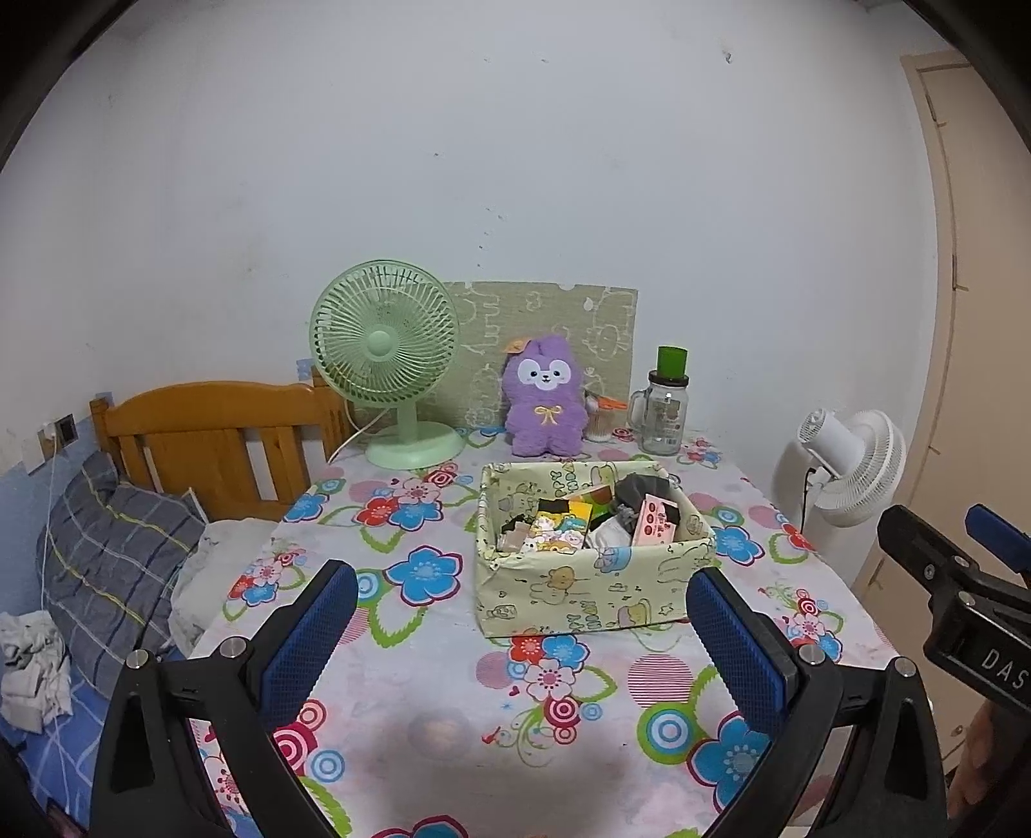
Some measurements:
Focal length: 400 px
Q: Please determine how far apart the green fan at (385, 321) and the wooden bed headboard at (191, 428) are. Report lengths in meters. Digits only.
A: 0.682
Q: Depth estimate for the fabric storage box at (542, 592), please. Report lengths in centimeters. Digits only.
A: 29.8
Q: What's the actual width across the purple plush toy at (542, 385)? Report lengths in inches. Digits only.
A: 5.2
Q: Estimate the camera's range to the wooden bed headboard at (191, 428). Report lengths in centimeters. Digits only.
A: 72.8
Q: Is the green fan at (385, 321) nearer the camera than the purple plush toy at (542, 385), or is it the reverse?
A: green fan
